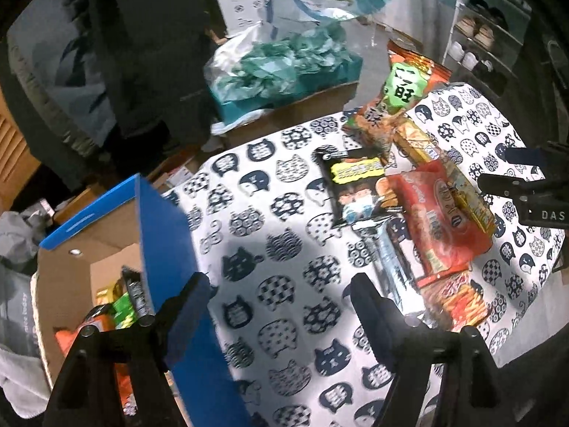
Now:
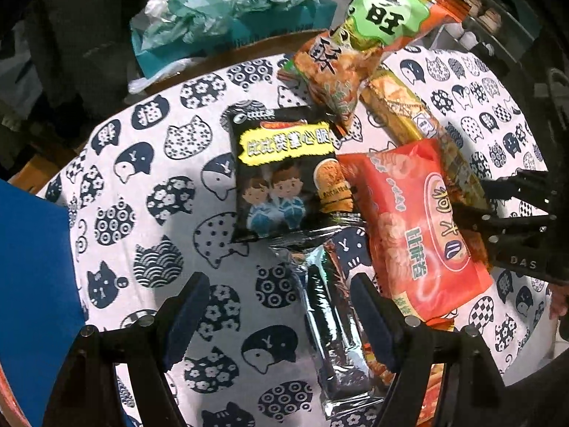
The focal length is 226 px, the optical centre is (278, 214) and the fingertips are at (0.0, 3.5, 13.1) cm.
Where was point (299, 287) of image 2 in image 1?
[374, 252]
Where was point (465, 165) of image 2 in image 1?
[460, 174]
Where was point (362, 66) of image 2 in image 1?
[394, 123]
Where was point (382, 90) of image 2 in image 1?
[405, 133]
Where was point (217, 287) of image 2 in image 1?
[325, 257]
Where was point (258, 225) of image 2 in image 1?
[349, 216]
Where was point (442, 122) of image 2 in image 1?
[445, 147]
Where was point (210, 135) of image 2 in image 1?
[307, 167]
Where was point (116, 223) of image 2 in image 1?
[249, 221]
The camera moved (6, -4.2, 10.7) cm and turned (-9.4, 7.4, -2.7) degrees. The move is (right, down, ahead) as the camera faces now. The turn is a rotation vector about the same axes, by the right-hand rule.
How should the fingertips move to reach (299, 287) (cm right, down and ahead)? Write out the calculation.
Same point in image 1: (374, 252)
Lens distortion: small
Without the rotation = (374, 252) rotated by (9.4, -7.4, 2.7) degrees = (339, 217)
Disparity in y = 217 - 287 = -70 px
Pixels from centre = 217 - 214 = 3 px
Depth = (focal length * move down - pixels from centre * move ahead) / disparity = (226 * (-4.2) - 3 * 10.7) / (-70) = (-949.2 - 32.1) / (-70) = -981.3 / (-70) = 14.0 cm
Right of the camera: about 1.4 cm
Down from the camera: about 4.7 cm
Offset = (right, down, depth) - fingertips = (1.4, 4.7, 14.0) - (0.0, 3.5, 13.1) = (1.4, 1.2, 0.9) cm
Between the fingers? maybe
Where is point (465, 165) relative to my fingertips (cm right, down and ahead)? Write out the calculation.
Same point in image 1: (460, 174)
Lens distortion: too large to triangulate
Depth by eye: about 14.6 cm
Right of the camera: about 16.6 cm
Down from the camera: about -4.4 cm
Offset = (right, down, depth) - fingertips = (16.6, -4.4, 14.6) - (0.0, 3.5, 13.1) = (16.6, -7.9, 1.5) cm
Between the fingers? no
